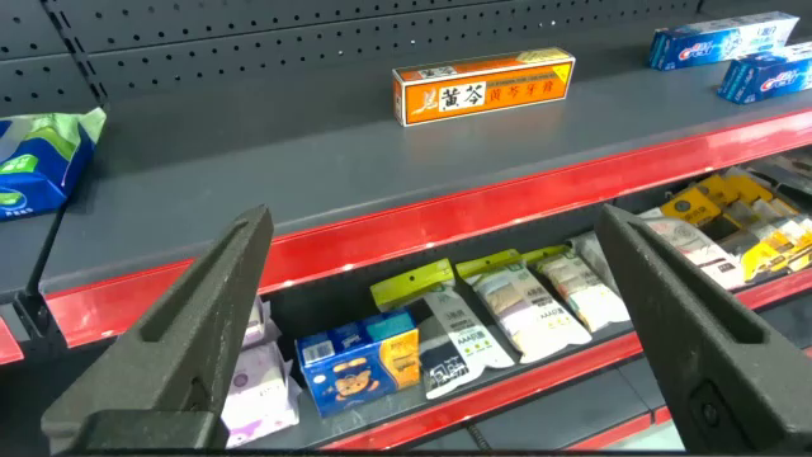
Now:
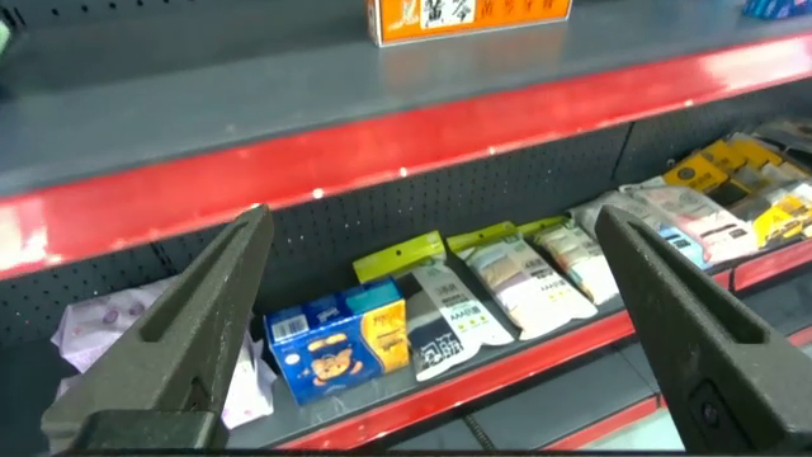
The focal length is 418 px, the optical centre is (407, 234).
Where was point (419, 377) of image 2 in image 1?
[428, 395]
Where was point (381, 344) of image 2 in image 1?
[396, 366]
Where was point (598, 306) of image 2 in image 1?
[592, 333]
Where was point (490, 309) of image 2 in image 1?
[494, 333]
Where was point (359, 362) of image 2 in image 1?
[376, 381]
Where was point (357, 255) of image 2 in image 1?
[374, 279]
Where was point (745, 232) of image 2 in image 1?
[733, 267]
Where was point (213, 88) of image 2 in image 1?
[270, 170]
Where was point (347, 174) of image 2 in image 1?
[378, 249]
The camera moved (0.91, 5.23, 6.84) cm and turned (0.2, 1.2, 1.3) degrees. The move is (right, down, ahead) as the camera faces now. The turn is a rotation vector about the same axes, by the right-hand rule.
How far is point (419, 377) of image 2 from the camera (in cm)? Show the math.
In image 1: (428, 395)
Lens distortion: small
With the camera's turn undone = (428, 395) rotated by (-0.2, -1.2, -1.3) degrees = (423, 396)
Parallax in y = 396 - 377 = 19 px
Pixels from centre = 396 - 234 = 162 px
Depth = (focal length · move down - pixels from centre · move ahead) / parallax = (418 · 5.23 - 162 · 6.84) / 19 = (2186.14 - 1108.08) / 19 = 1078.06 / 19 = 56.7 cm
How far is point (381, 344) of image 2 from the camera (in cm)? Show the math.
In image 1: (396, 366)
Lens distortion: small
With the camera's turn undone = (396, 366) rotated by (-0.2, -1.2, -1.3) degrees = (390, 368)
Parallax in y = 368 - 344 = 24 px
Pixels from centre = 368 - 234 = 134 px
Depth = (focal length · move down - pixels from centre · move ahead) / parallax = (418 · 5.23 - 134 · 6.84) / 24 = (2186.14 - 916.56) / 24 = 1269.58 / 24 = 52.9 cm
